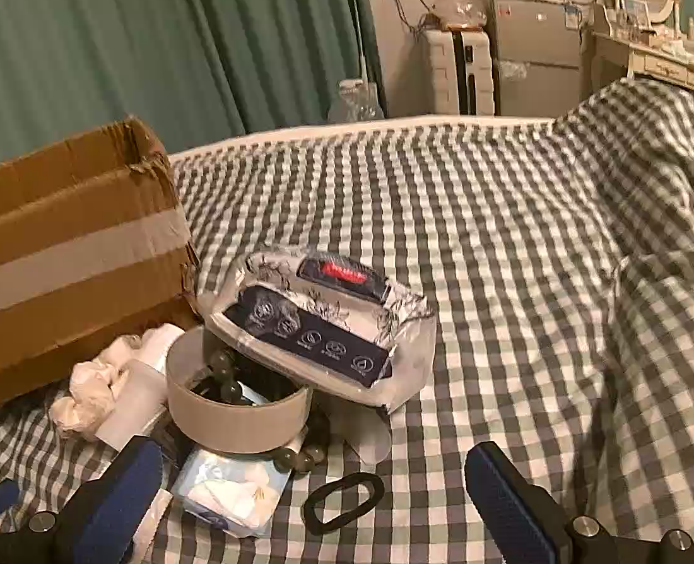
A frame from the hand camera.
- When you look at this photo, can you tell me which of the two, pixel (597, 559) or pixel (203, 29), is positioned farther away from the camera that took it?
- Pixel (203, 29).
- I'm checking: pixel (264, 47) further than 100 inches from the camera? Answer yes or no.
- No.
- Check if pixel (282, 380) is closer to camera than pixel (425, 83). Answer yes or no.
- Yes.
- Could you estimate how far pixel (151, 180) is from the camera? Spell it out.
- Nine inches.
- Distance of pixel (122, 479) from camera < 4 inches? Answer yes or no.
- Yes.
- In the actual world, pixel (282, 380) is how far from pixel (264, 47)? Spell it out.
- Eighty-three inches.
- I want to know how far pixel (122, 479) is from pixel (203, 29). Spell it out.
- Eighty-nine inches.
